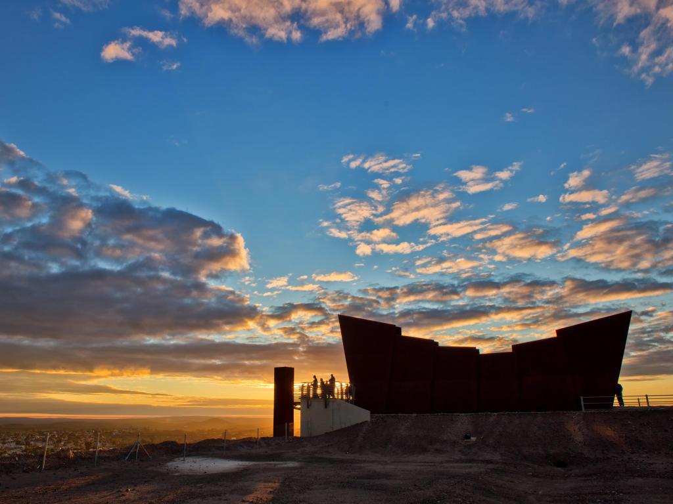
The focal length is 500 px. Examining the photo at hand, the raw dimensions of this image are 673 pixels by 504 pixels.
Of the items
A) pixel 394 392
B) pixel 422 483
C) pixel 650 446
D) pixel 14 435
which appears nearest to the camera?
pixel 422 483

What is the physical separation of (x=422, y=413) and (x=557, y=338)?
11.6m

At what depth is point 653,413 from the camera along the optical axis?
3133 centimetres

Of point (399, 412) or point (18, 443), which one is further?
point (18, 443)

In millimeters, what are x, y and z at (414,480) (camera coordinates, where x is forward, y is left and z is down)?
(21391, -3329, 9761)

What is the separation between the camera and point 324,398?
137ft

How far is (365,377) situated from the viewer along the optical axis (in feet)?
136

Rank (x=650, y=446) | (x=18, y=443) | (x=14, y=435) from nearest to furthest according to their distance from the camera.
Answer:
(x=650, y=446) < (x=18, y=443) < (x=14, y=435)

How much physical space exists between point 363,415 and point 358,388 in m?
2.85

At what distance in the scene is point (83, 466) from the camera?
84.1 feet

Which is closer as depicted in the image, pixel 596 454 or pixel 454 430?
pixel 596 454

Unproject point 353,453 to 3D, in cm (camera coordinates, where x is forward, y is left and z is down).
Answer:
(3347, -112, 1351)

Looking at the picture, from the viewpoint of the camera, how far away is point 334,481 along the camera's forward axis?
70.0ft

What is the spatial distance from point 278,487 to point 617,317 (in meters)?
27.4

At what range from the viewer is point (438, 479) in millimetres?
20969

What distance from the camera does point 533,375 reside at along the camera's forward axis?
37.3 m

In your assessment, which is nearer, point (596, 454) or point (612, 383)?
point (596, 454)

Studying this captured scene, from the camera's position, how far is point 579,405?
116 ft

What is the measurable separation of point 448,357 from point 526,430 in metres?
8.80

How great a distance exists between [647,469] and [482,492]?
33.9ft

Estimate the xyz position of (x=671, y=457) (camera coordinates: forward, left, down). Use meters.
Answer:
(25.89, -17.32, 10.62)

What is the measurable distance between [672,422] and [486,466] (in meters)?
12.9

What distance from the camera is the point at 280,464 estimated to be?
27703 millimetres
